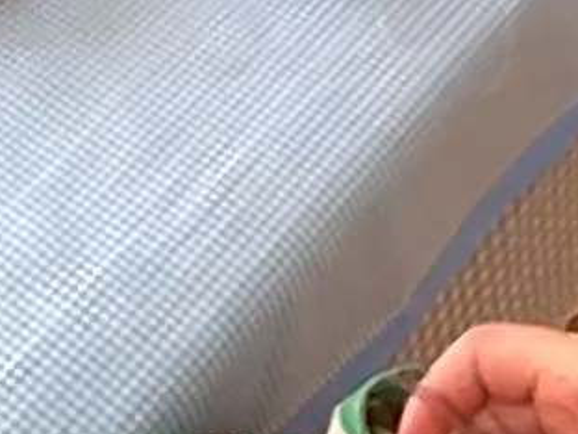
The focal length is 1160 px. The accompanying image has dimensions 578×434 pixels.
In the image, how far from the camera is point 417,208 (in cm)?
58.5

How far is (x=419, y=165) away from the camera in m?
0.565

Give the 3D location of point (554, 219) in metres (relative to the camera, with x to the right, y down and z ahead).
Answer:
(0.163, 0.001, 0.732)

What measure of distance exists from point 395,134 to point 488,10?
0.083 m

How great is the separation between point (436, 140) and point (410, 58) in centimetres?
4.1

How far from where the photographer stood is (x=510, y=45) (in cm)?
58.3

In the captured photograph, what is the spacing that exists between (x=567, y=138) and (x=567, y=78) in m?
0.052

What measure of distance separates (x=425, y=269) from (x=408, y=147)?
0.295ft

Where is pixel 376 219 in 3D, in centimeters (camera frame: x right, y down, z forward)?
(4.1, 0.1, 54.9)

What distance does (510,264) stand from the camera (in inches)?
27.69

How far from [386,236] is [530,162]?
143 mm

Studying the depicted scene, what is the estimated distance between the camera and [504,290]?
2.317 feet

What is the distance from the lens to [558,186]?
71.4cm

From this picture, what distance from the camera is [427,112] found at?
0.559 meters

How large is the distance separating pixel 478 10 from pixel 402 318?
0.529 feet

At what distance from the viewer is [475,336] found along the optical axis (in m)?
0.368

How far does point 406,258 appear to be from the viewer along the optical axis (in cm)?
59.1

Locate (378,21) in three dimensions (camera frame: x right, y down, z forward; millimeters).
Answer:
(44, -96, 574)
